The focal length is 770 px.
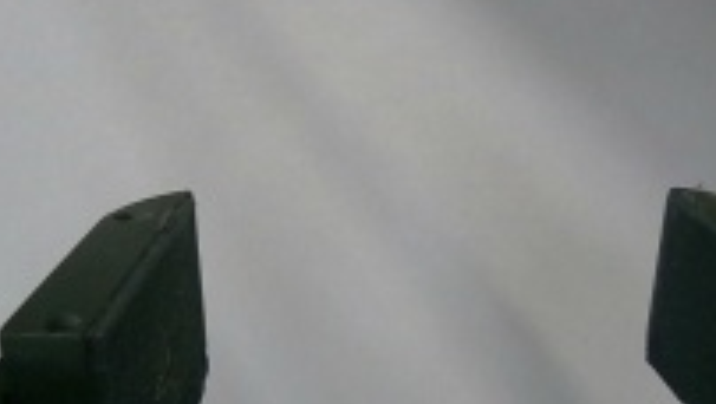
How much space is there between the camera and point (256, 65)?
0.212m

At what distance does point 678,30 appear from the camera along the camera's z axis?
0.180 meters

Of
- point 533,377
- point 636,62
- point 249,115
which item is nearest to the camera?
point 533,377

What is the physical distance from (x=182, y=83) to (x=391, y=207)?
0.076 meters

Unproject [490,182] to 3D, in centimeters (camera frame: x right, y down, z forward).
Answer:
(3.0, -0.4, 17.6)

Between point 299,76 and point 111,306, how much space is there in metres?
0.137

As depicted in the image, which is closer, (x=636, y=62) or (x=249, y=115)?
(x=636, y=62)

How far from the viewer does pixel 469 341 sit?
16.1cm

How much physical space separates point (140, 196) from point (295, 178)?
1.73 inches

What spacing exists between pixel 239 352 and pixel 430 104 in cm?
7.5

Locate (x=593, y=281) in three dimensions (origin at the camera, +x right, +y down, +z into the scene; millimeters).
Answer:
(49, 17, 159)

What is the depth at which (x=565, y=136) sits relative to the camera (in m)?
0.176

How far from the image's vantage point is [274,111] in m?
0.204

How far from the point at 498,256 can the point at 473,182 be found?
20 mm

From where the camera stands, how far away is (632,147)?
0.170 metres

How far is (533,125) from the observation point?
179mm

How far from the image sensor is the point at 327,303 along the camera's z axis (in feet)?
0.574

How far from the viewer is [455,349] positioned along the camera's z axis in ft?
0.529

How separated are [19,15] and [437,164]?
15.2cm

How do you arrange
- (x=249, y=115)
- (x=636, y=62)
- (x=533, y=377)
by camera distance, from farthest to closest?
(x=249, y=115) > (x=636, y=62) > (x=533, y=377)

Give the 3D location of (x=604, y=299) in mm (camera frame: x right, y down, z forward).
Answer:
(51, 20, 157)

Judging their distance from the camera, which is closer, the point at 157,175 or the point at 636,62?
the point at 636,62
